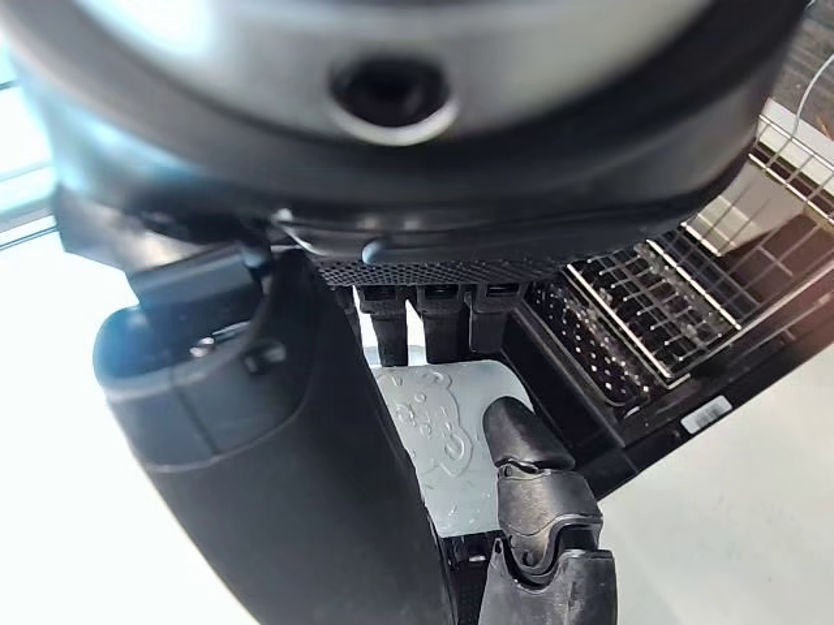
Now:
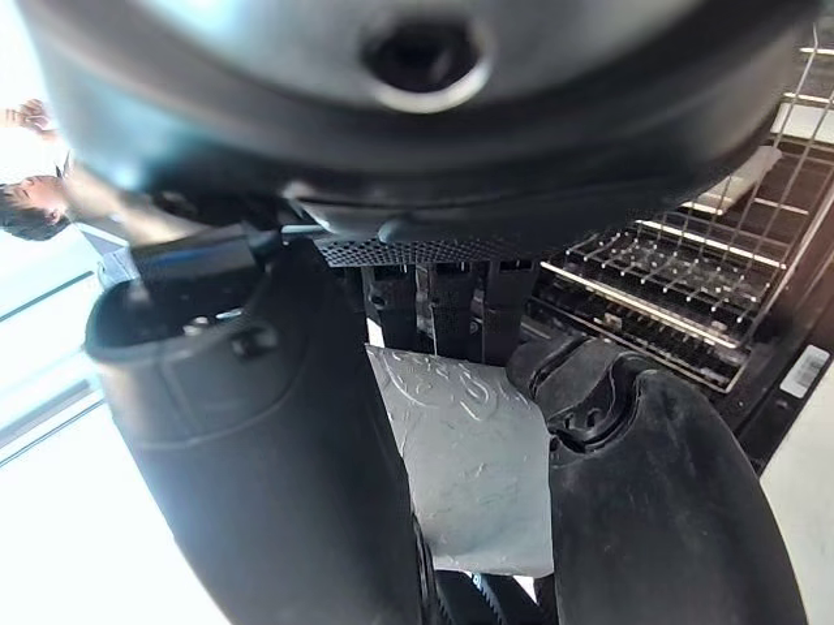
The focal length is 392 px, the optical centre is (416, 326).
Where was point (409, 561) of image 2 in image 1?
on the gripper
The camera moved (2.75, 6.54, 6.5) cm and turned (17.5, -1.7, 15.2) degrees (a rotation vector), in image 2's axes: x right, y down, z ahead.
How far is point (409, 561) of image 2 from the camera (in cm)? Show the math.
Match in image 1: it moves with the camera, so can't triangulate
Depth ≈ 7.4 cm
